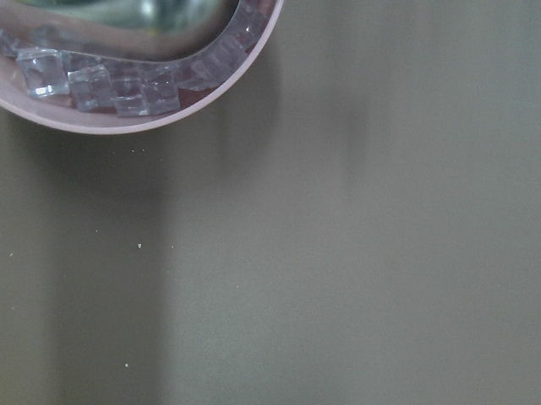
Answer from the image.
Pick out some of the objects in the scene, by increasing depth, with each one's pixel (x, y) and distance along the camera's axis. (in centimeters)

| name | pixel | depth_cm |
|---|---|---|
| pink bowl | [13, 98] | 21.8 |
| clear plastic cube | [41, 68] | 23.1 |
| clear plastic cube | [248, 24] | 23.4 |
| clear plastic cube | [9, 45] | 23.6 |
| clear plastic cube | [71, 62] | 23.7 |
| clear plastic cube | [185, 77] | 24.4 |
| clear plastic cube | [90, 88] | 24.7 |
| clear plastic cube | [160, 90] | 25.1 |
| clear plastic cube | [128, 99] | 25.2 |

